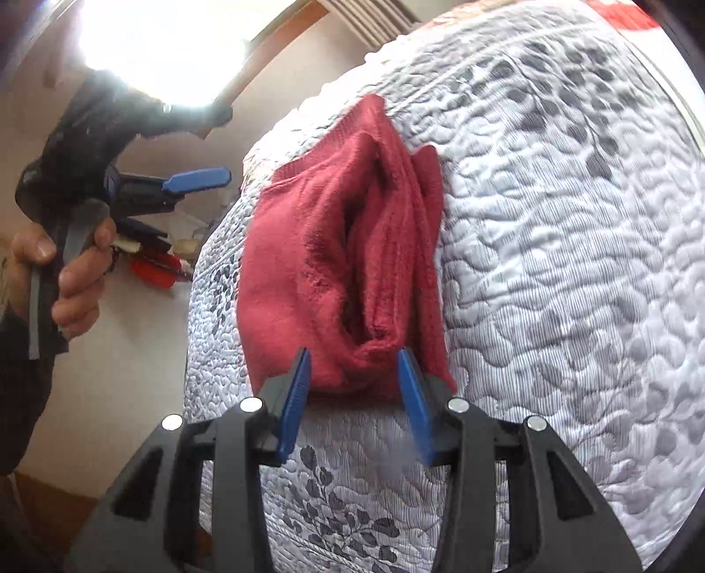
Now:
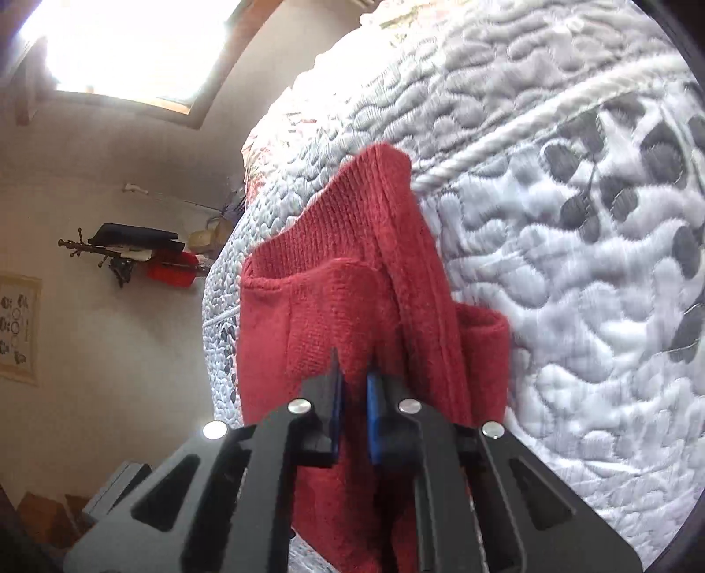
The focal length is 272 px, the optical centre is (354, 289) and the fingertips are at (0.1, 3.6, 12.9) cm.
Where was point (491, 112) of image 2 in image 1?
[428, 78]
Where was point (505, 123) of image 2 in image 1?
[433, 81]
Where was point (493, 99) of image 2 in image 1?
[429, 73]
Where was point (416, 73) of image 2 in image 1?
[396, 68]
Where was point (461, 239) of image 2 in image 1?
[412, 129]
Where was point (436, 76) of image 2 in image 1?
[405, 68]
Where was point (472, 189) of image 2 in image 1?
[417, 108]
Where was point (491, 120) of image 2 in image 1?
[427, 81]
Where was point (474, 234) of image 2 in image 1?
[418, 125]
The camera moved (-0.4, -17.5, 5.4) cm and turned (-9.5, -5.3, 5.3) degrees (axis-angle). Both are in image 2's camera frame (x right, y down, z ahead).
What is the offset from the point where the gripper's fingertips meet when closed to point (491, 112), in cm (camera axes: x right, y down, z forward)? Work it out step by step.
Same point in image 1: (428, 78)
Lens distortion: too large to triangulate
Estimated depth ≈ 12.7 cm
Right of the camera ≈ 8.6 cm
Down from the camera ≈ -11.1 cm
Offset = (right, down, depth) − fingertips = (8.6, -11.1, 12.7) − (0.1, 3.6, 12.9) = (8.5, -14.7, -0.2) cm
Between the fingers? no
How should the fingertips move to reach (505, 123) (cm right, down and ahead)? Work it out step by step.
Same point in image 1: (433, 81)
Lens distortion: too large to triangulate
Estimated depth ≈ 12.3 cm
Right of the camera ≈ 9.1 cm
Down from the camera ≈ -10.1 cm
Offset = (right, down, depth) − fingertips = (9.1, -10.1, 12.3) − (0.1, 3.6, 12.9) = (9.0, -13.7, -0.6) cm
Between the fingers? no
